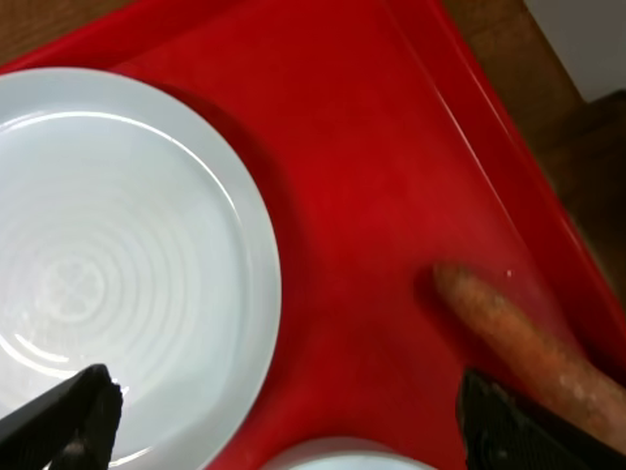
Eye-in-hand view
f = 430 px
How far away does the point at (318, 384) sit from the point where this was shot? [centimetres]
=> 18.6 centimetres
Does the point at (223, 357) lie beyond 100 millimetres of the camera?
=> Yep
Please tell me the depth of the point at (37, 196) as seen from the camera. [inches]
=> 7.3 inches
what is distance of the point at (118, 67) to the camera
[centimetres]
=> 19.5 centimetres
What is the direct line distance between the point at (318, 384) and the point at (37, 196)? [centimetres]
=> 15.2 centimetres
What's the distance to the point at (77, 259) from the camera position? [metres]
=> 0.184 metres
